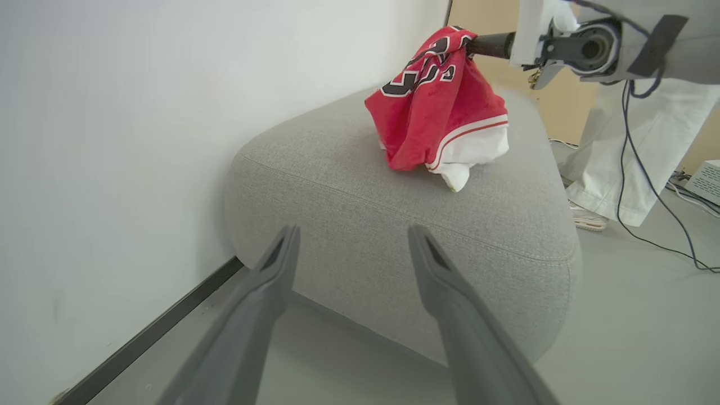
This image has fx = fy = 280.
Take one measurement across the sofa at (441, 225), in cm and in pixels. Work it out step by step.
True size ~ 54.0 cm
Opposite edges: (226, 224), (575, 227)
Apparent size = sqrt((575 - 226)**2 + (227 - 224)**2) = 349 px
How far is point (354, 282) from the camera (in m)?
0.401
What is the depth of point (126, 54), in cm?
32.3
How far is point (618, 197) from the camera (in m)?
0.847
